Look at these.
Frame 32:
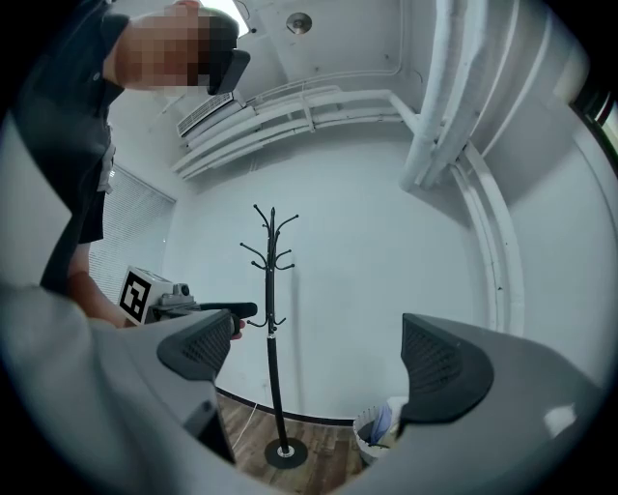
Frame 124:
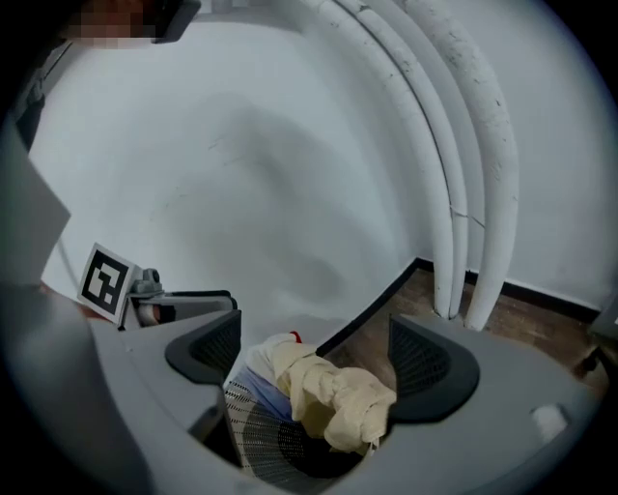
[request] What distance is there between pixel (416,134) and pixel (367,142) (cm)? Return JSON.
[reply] {"estimate_cm": 35.0}
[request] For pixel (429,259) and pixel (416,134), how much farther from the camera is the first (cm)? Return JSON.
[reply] {"estimate_cm": 43.6}
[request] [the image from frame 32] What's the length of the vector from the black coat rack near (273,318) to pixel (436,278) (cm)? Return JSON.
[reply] {"estimate_cm": 116.4}
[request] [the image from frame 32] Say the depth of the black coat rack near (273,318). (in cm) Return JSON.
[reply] {"estimate_cm": 74.5}
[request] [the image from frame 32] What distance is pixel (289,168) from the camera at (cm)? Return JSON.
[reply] {"estimate_cm": 152.7}
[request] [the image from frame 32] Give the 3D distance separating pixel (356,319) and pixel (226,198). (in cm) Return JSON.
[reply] {"estimate_cm": 195.6}
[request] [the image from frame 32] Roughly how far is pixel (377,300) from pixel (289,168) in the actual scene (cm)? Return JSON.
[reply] {"estimate_cm": 154.3}
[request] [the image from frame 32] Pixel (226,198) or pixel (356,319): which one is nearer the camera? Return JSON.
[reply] {"estimate": "pixel (356,319)"}
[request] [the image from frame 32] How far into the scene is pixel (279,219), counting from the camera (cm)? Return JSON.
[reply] {"estimate_cm": 136.9}
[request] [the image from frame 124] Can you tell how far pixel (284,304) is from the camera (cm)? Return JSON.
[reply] {"estimate_cm": 54.0}
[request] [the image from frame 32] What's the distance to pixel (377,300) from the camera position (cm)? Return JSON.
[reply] {"estimate_cm": 96.8}
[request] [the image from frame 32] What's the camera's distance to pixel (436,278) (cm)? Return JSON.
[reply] {"estimate_cm": 88.5}
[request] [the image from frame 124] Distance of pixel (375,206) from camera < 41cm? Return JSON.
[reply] {"estimate": false}
